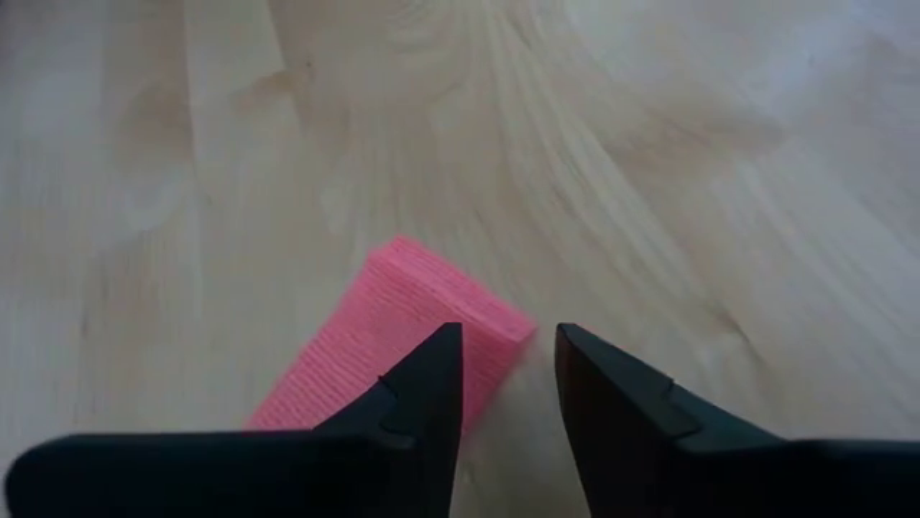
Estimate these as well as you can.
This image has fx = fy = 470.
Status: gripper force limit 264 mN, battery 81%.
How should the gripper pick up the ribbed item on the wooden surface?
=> Pinch it gently by an edge and lift it slowly, since it looks soft and flat.
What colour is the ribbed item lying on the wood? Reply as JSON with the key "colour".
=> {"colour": "pink"}
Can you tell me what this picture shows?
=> A flat, ribbed item that looks like fabric lies on a wooden surface, with the two dark jaws of a gripper in front of it.
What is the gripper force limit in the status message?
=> The gripper force limit is 264 mN.
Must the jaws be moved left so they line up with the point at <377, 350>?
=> Yes
